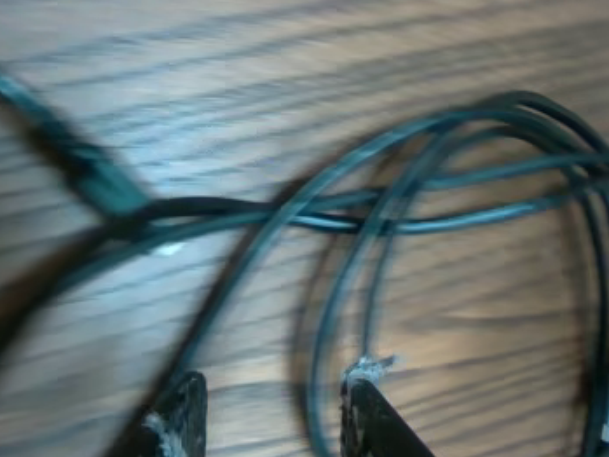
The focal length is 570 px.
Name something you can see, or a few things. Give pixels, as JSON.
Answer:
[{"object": "looped cables", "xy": [423, 220]}]

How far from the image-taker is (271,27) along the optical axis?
154 mm

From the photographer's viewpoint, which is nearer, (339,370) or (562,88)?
(339,370)

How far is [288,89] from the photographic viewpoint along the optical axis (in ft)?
0.51

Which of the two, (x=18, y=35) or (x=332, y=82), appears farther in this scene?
(x=332, y=82)

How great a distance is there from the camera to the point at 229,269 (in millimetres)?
147

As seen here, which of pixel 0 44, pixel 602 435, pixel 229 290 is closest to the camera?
pixel 0 44

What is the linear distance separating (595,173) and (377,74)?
0.309 feet

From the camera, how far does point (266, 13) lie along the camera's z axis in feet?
0.50

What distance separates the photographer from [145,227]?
0.452ft

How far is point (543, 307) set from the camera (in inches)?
7.77

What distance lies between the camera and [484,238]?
18.6 cm

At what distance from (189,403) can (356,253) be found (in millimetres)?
90

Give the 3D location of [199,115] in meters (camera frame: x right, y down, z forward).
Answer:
(-0.027, -0.029, 0.145)

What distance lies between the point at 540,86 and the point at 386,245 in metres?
0.09

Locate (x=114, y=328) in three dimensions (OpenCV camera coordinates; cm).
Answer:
(-4.5, 2.4, 13.4)

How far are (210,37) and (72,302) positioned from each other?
0.247 ft

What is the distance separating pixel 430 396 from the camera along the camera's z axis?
0.575 feet
